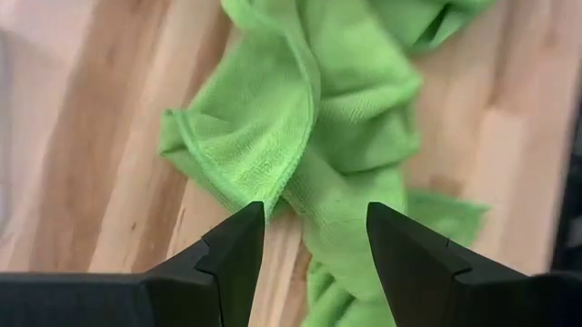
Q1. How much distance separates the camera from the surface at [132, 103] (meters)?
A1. 0.203

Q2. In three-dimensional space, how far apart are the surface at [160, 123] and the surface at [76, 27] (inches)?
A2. 3.3

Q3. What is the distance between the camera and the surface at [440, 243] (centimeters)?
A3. 7.2

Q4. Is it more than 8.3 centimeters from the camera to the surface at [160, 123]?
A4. Yes.

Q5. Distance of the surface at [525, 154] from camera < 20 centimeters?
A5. No.

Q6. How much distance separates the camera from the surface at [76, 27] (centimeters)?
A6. 19.6

